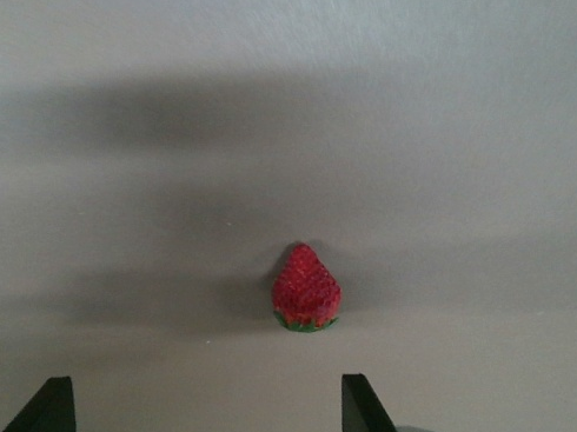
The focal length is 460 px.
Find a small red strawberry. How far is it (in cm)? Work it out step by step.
Pixel: (307, 293)
Opposite edges: (283, 269), (327, 327)
Size in the image = sqrt((327 - 283)^2 + (327 - 269)^2) = 73 px
Real size ≈ 3.3 cm
Distance from the camera = focal length * real size / size in the image = 460 * 3.3 / 73 = 20.8 cm
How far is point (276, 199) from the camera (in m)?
0.212
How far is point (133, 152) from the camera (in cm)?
20.9
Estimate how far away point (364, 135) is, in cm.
20.0
